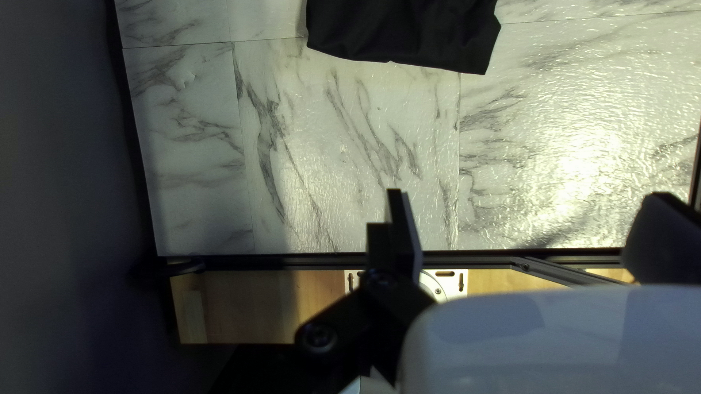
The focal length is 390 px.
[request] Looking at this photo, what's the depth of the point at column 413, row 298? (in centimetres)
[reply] 10.0 centimetres
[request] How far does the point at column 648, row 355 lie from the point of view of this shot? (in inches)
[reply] 2.7 inches
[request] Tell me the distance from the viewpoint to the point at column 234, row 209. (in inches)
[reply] 23.6 inches
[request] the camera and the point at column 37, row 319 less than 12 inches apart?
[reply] nope
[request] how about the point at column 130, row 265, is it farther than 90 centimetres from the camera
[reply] nope
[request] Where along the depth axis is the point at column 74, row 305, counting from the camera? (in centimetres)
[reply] 49.8 centimetres
